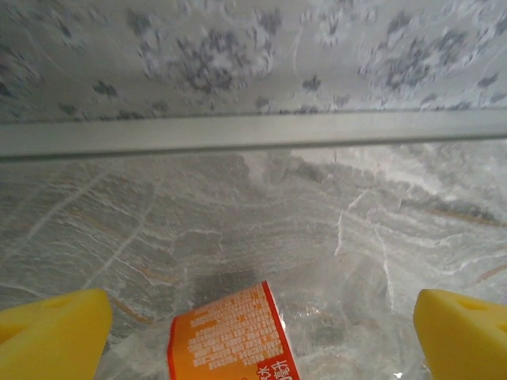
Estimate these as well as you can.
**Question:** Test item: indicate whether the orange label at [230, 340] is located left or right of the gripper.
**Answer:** Left.

